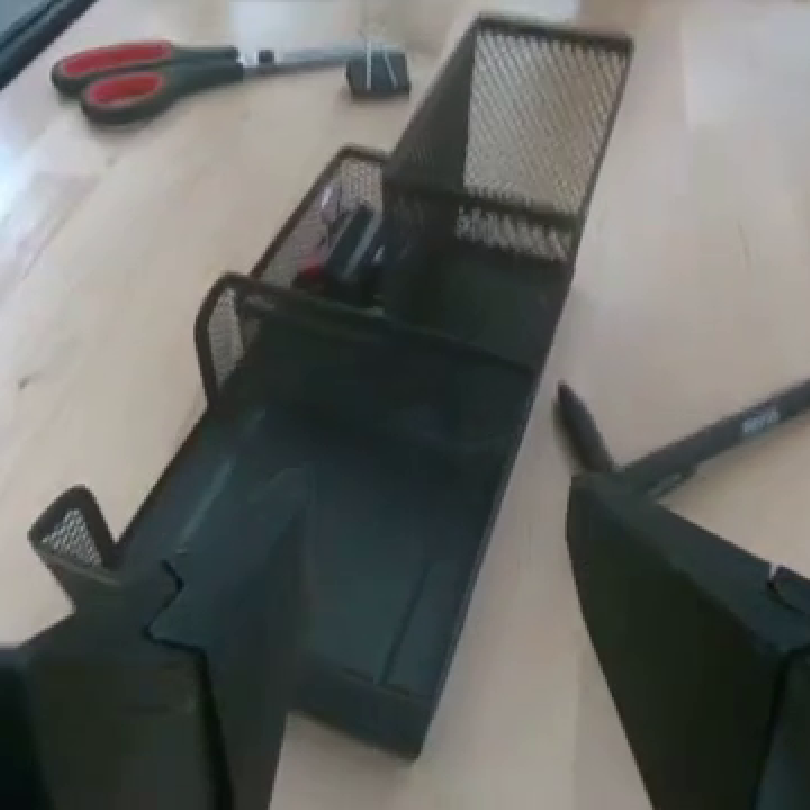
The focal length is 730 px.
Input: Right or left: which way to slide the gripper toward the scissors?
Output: left
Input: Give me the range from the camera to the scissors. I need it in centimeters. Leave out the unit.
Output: 38.4
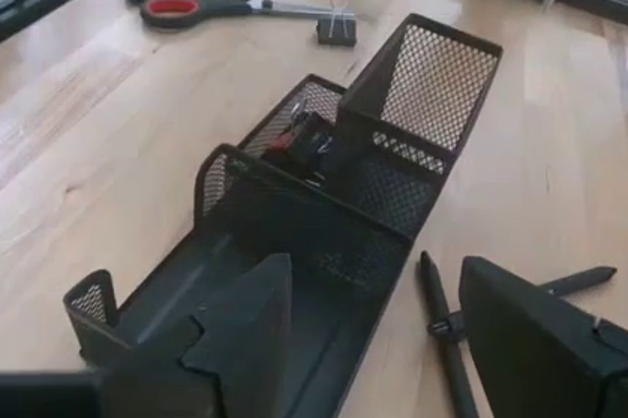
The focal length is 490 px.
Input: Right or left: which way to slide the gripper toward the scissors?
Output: left
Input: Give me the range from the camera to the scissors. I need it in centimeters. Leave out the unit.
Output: 38.8
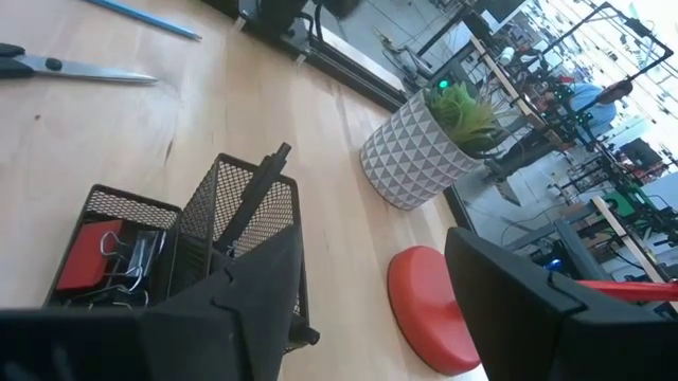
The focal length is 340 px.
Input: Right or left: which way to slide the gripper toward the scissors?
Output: left
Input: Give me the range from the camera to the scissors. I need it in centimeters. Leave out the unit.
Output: 24.2
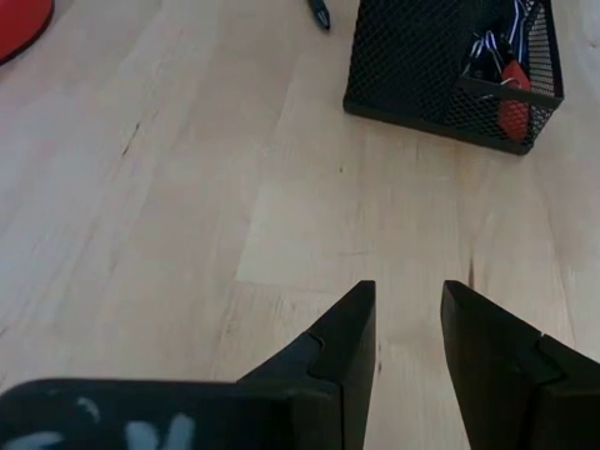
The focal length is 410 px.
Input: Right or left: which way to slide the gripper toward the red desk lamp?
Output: left
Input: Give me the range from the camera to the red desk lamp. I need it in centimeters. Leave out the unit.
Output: 20.5
